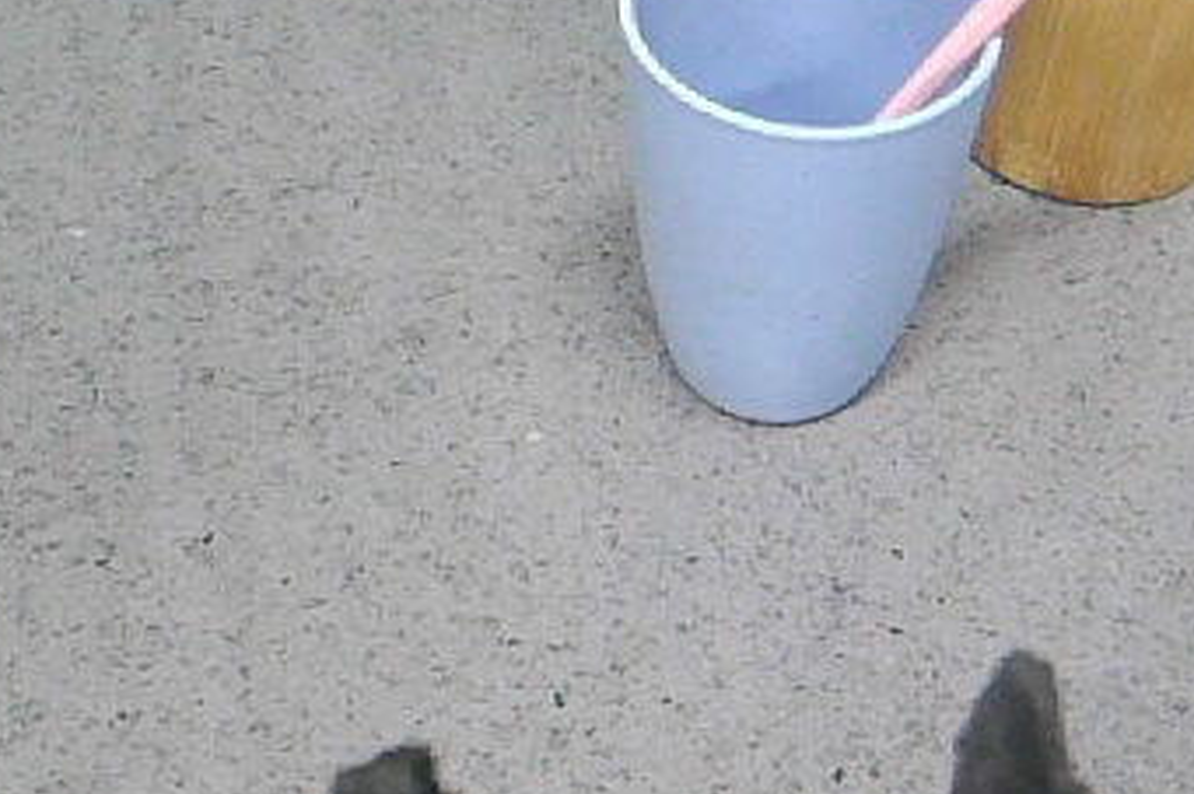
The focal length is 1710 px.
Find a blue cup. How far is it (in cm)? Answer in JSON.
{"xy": [779, 12], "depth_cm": 39.2}
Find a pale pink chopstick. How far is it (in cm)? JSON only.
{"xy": [964, 47], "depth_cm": 34.5}
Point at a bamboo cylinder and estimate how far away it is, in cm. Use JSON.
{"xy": [1129, 57], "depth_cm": 43.3}
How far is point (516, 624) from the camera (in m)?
0.38
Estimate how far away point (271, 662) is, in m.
0.37
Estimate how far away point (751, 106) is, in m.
0.41
